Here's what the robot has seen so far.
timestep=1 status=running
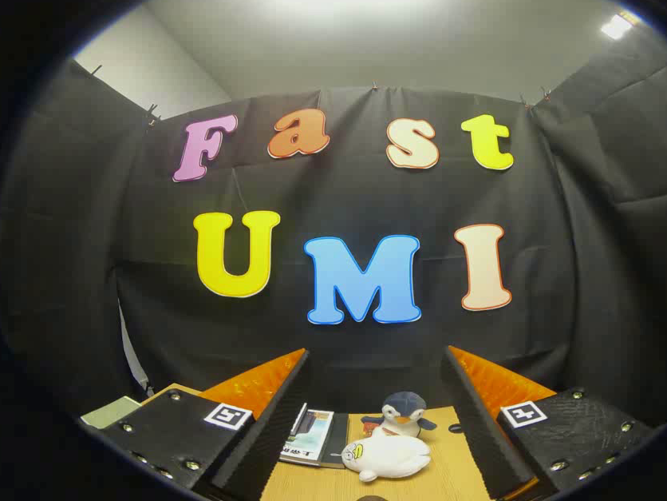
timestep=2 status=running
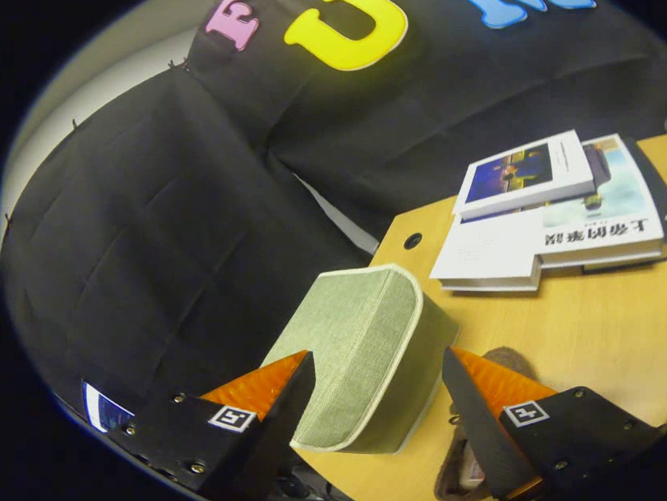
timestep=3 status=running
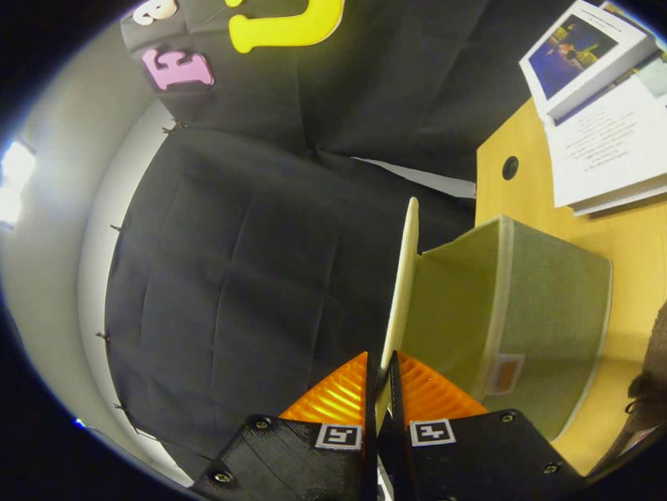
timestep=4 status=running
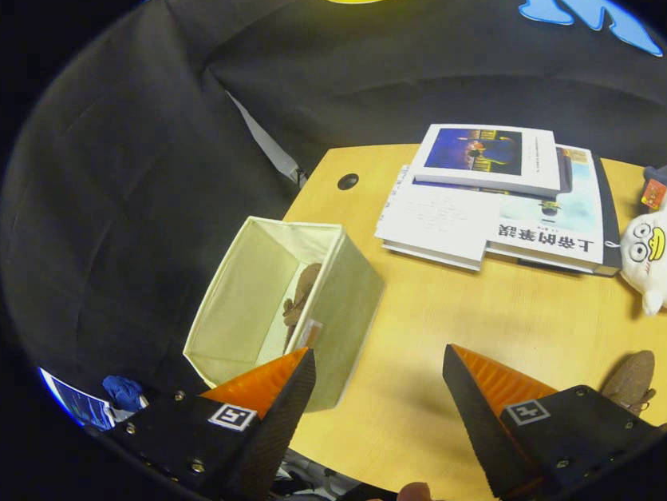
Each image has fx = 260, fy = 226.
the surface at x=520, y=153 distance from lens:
0.30 meters
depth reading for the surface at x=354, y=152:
0.70 meters
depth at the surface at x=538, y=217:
0.27 meters
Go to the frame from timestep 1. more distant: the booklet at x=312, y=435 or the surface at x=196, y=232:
the surface at x=196, y=232
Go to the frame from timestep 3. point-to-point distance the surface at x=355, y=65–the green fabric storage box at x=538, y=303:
0.64 meters
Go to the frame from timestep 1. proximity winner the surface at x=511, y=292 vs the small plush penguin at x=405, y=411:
the small plush penguin at x=405, y=411
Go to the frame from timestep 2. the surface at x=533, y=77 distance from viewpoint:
0.28 meters
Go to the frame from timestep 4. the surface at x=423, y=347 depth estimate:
0.33 meters
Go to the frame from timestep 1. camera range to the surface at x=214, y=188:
0.90 meters
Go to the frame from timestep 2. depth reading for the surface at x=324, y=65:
0.54 meters
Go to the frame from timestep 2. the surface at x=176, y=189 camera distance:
0.84 meters
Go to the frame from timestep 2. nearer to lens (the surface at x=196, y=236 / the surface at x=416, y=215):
the surface at x=416, y=215
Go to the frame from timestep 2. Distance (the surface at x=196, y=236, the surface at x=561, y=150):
1.03 meters
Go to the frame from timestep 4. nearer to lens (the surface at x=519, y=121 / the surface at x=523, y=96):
the surface at x=523, y=96
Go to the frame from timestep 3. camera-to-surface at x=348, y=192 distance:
0.90 meters
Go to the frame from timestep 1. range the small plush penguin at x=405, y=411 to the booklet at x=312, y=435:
0.25 meters
